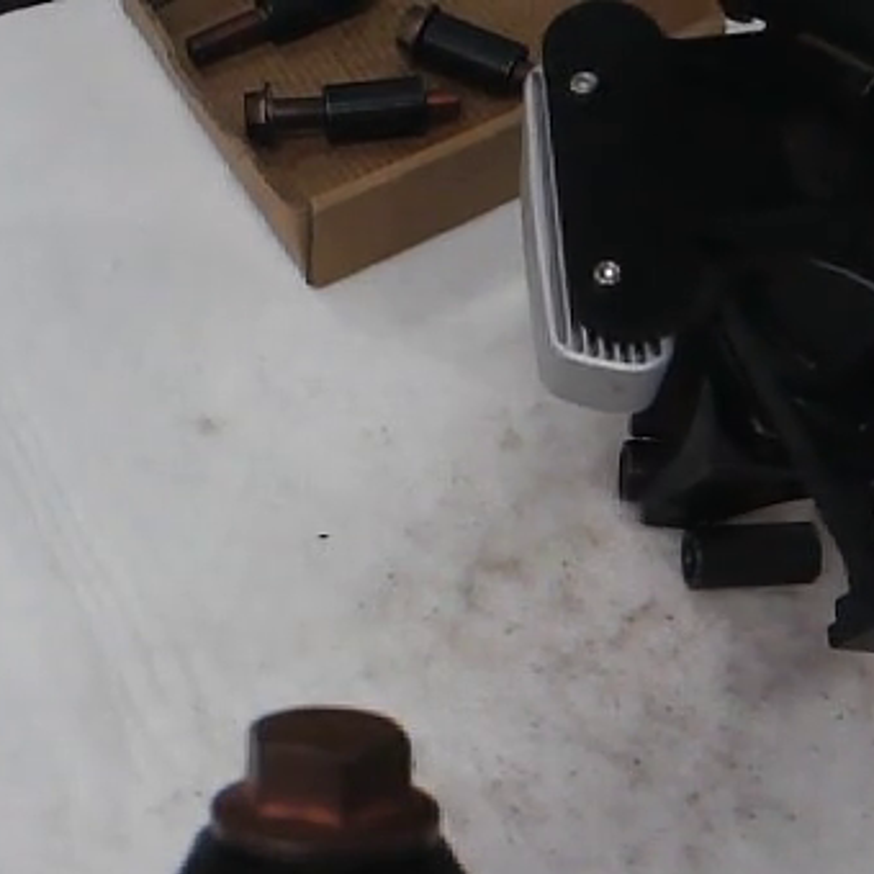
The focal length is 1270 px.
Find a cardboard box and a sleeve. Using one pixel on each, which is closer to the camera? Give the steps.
Cardboard box: at (374, 224), depth ≈ 40.0 cm
Sleeve: at (754, 553), depth ≈ 35.2 cm
Comparison: 35.2 < 40.0
Closer: sleeve
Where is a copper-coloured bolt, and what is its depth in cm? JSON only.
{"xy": [325, 772], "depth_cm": 10.5}
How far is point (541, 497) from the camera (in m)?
0.379
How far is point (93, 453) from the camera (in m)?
0.392
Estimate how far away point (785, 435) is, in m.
0.288
